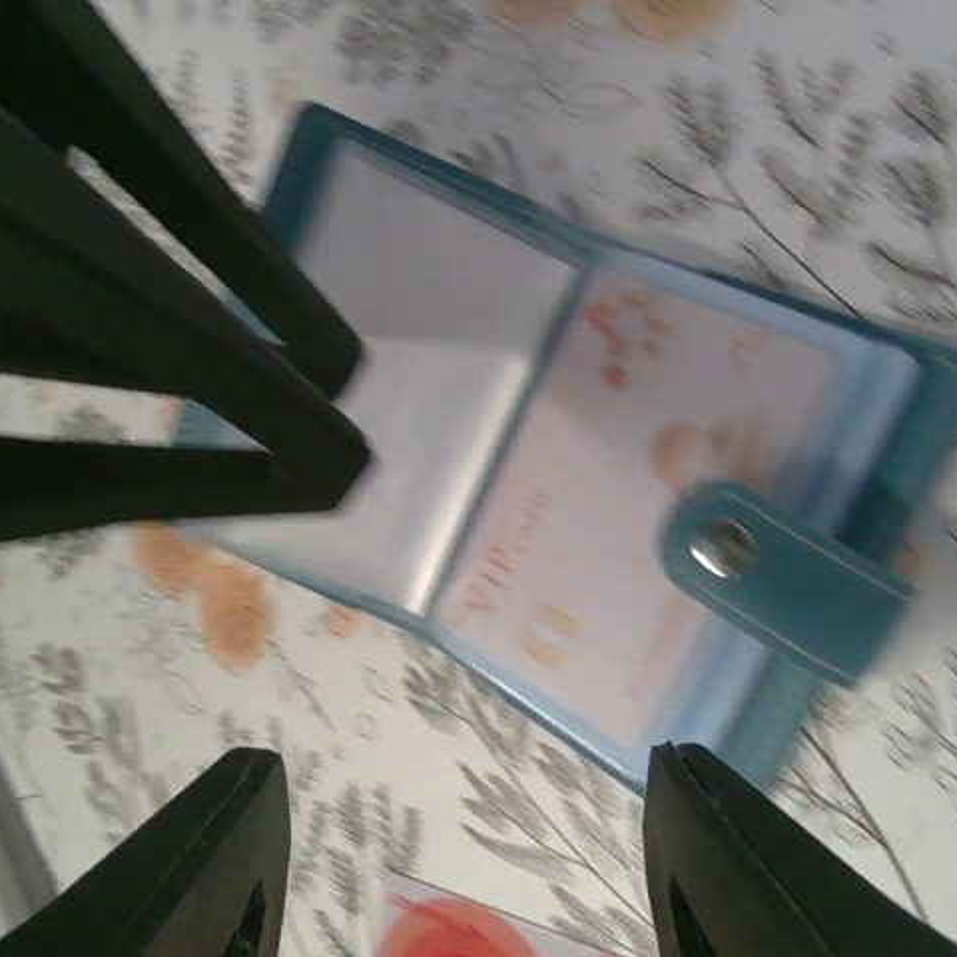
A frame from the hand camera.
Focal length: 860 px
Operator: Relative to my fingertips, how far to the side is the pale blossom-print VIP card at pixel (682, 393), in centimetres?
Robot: right: 4.0
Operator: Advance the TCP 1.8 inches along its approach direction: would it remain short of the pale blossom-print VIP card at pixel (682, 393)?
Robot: yes
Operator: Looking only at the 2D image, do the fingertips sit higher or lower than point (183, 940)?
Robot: higher
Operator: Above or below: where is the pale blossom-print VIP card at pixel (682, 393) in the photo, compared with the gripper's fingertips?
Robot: above
